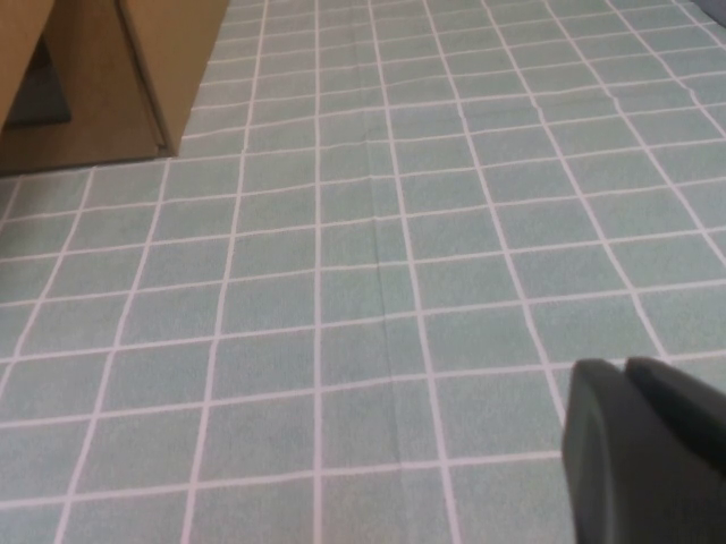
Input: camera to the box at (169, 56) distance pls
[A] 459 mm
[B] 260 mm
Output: A
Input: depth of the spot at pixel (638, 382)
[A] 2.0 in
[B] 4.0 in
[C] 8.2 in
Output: B
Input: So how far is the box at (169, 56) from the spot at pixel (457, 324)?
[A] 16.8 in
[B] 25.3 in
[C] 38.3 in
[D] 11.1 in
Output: D
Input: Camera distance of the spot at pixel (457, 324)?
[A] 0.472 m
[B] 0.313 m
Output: B
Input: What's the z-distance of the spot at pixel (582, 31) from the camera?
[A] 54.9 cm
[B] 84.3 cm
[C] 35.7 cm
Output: A
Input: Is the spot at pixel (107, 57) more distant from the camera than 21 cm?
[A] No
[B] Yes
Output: B
